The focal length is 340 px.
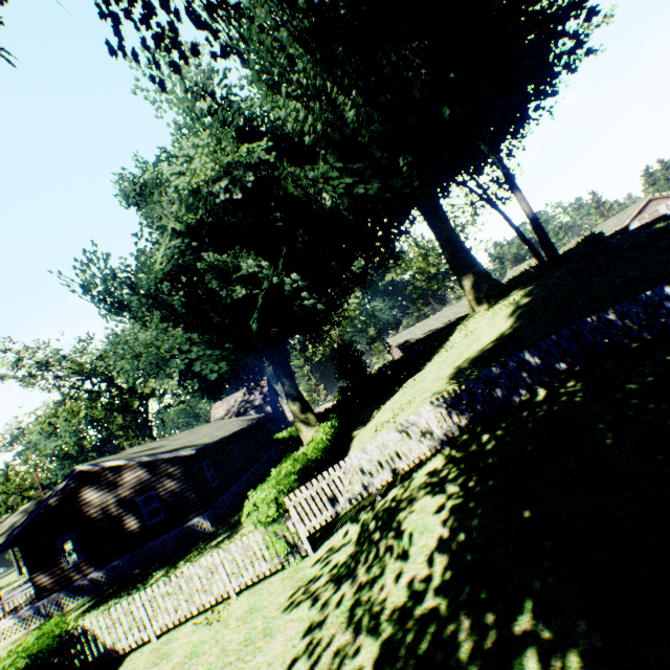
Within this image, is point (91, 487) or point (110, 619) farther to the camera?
point (91, 487)

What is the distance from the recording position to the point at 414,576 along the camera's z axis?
6.61 m

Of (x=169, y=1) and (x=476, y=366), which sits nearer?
(x=169, y=1)

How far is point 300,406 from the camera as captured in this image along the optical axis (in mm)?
28047

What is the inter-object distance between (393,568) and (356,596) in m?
0.92

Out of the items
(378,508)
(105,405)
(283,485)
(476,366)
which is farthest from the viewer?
(105,405)

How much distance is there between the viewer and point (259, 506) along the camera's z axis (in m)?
10.1

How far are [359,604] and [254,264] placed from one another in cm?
1543

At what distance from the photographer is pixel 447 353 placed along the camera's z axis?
21844 millimetres

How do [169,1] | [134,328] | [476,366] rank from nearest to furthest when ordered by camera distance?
[169,1] → [476,366] → [134,328]

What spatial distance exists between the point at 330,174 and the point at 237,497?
22.6 m

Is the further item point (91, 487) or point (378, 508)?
point (91, 487)

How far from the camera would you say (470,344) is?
19.8 meters

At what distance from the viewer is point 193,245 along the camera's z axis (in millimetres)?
18281

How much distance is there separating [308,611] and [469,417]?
21.2 feet

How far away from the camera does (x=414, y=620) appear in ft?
18.3

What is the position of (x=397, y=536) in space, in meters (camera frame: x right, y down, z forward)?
(1.47, 4.77, 7.93)

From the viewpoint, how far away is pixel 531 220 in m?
23.6

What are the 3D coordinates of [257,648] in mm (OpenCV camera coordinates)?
(-1620, 6511, 6957)

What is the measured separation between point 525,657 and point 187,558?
1640cm

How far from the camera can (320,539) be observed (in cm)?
1042

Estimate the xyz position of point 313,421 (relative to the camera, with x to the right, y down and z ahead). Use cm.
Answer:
(-178, 716, 2778)

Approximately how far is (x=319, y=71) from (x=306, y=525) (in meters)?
17.0
